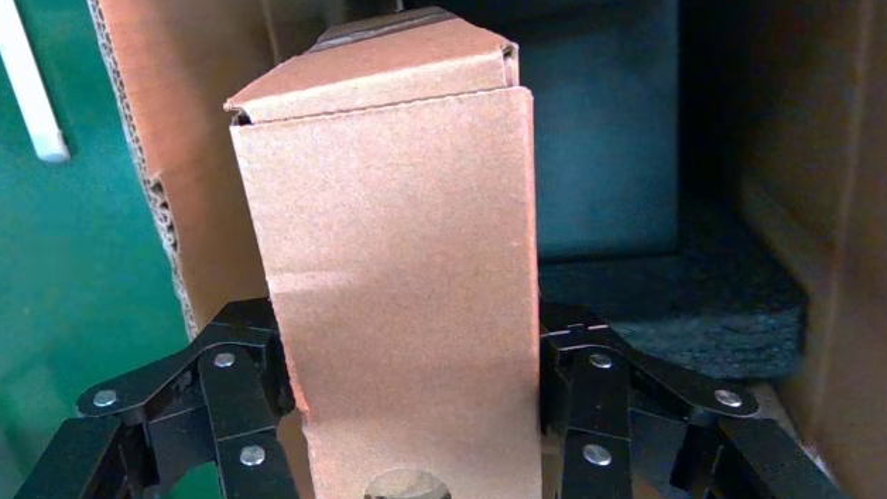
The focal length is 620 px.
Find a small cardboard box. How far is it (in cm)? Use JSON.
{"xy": [384, 125], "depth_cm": 11.1}
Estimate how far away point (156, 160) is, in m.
0.23
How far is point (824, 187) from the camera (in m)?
0.32
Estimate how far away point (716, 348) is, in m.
0.35
